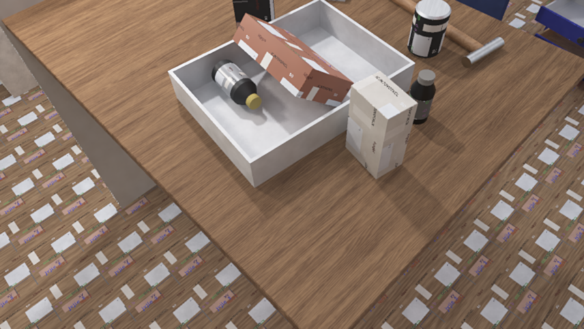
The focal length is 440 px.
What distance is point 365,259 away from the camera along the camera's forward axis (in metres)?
0.717

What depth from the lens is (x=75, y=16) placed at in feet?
3.781

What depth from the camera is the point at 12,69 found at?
88.69 inches

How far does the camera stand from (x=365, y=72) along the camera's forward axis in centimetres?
97.8

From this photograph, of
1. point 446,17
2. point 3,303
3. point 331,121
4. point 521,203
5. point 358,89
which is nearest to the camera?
point 358,89

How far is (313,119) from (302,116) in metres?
0.026

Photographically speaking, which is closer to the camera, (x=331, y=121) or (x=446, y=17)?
(x=331, y=121)

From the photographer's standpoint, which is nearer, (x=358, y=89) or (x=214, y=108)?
(x=358, y=89)

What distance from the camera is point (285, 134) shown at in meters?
0.880

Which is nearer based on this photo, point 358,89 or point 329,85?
point 358,89

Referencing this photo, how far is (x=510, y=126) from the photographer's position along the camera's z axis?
87.3 centimetres

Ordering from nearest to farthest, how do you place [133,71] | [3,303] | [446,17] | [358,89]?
1. [358,89]
2. [446,17]
3. [133,71]
4. [3,303]

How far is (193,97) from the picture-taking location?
84.9cm

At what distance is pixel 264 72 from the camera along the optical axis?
992 mm

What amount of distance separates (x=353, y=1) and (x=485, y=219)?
112.4 cm

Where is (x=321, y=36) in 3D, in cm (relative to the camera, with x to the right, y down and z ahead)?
(7.0, -30.8, 106.1)

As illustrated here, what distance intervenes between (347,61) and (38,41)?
2.502 ft

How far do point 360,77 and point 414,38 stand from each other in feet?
0.488

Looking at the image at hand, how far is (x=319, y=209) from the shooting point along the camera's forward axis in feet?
2.549

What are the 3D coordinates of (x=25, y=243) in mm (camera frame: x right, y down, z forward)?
(-1101, 325, 1825)

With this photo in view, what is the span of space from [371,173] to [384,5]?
0.537 meters

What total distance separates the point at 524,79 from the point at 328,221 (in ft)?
1.814

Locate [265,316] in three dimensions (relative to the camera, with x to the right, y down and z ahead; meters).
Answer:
(-0.096, 0.552, 1.608)
